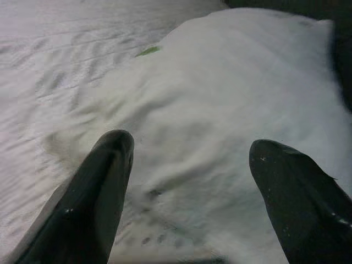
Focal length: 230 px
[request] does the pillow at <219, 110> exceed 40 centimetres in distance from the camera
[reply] No.
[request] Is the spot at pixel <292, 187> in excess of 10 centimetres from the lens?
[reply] No.
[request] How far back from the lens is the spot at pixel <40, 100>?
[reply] It's about 41.6 centimetres away.
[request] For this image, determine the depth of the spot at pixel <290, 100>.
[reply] 22.4 centimetres or so.
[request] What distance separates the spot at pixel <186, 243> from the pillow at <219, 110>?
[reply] Around 15.9 centimetres.
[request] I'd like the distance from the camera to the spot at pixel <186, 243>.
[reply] It's 25.9 centimetres away.
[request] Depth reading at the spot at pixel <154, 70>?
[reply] 26.9 centimetres from the camera.
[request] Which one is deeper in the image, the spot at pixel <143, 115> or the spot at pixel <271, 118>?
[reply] The spot at pixel <143, 115> is deeper.
